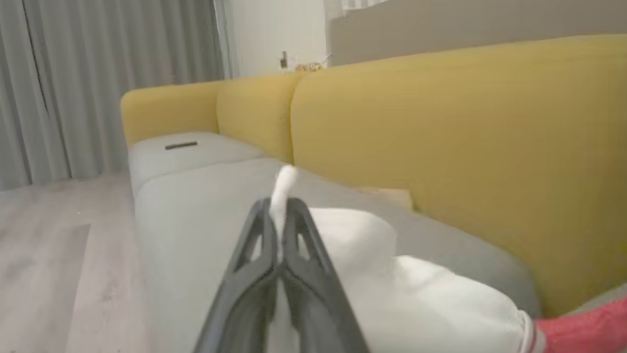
Find which of the yellow backrest located at 500,143 and point 361,352 lies farther from the camera. Tell me briefly.
=> Probably the yellow backrest located at 500,143.
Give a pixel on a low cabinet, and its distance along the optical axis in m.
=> I'd need a view that shows the low cabinet, and this one doesn't.
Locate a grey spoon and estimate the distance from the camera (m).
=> I'd need a view that shows the grey spoon, and this one doesn't.
